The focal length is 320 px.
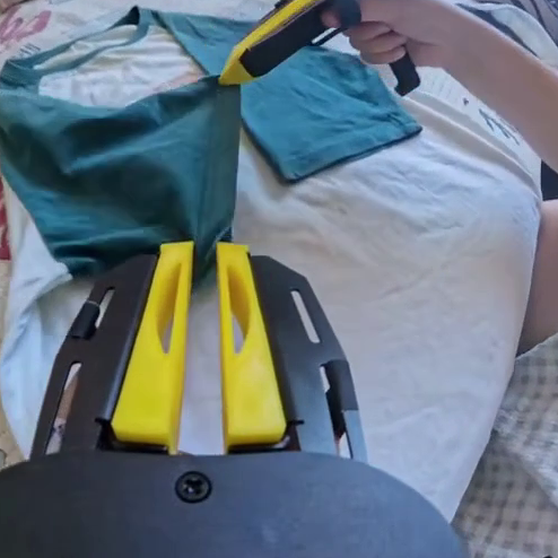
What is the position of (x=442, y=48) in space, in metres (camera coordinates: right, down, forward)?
(0.141, -0.172, 0.196)

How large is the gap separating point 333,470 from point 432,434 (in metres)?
0.188

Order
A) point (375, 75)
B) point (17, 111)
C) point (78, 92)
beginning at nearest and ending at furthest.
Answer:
point (17, 111) → point (78, 92) → point (375, 75)

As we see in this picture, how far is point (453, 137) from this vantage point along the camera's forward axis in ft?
1.096

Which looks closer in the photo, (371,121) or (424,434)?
(424,434)

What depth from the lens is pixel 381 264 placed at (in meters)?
0.247

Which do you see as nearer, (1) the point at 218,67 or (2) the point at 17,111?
(2) the point at 17,111

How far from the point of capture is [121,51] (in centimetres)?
29.2

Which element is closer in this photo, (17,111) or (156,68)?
(17,111)

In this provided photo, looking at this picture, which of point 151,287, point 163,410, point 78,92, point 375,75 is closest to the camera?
point 163,410

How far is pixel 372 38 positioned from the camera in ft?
0.651

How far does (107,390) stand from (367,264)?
0.214 metres

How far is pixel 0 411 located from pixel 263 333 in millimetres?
195

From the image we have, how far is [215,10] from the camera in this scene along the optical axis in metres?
0.364

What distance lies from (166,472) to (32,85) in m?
0.416

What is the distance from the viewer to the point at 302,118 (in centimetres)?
28.9

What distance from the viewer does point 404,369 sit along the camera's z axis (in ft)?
0.710

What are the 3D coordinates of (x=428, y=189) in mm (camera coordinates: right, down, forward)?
(149, -81, 289)

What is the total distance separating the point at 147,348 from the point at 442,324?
0.227 m

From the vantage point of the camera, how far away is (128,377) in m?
0.068

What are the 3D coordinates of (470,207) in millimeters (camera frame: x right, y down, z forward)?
(197, -64, 291)

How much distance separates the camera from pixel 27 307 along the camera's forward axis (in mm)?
170

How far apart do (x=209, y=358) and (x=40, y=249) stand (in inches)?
5.80
